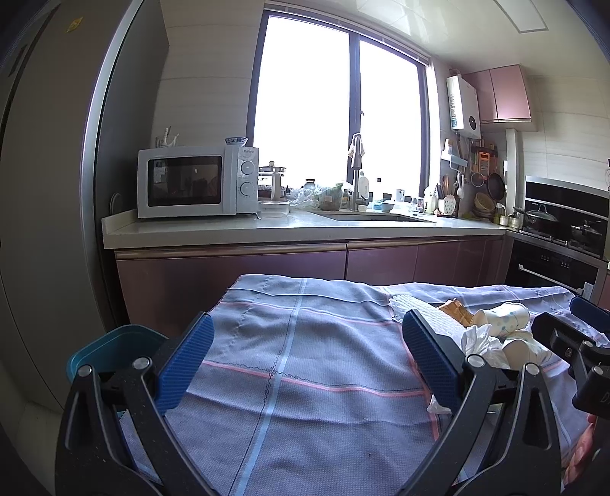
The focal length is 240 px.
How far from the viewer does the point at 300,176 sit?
4.402ft

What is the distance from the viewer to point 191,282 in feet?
1.93

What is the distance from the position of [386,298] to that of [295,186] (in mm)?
1026

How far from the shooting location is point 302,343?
11.23 inches

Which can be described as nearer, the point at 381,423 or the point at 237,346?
the point at 381,423

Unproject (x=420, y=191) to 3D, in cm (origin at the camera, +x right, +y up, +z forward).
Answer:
(92.4, 44.7, 173.3)

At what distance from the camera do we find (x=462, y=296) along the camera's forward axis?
1.310 ft

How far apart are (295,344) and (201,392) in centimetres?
13.7

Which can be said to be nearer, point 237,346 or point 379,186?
point 237,346

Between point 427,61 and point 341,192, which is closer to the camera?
point 341,192

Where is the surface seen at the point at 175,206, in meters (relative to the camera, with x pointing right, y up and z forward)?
(-0.455, 0.135, 0.705)

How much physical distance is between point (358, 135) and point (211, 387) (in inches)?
46.48

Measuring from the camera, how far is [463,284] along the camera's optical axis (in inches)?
43.22

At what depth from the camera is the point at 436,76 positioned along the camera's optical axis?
4.559 feet

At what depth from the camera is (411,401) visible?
0.18 metres

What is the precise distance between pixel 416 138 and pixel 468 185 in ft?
2.11

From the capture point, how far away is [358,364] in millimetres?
247
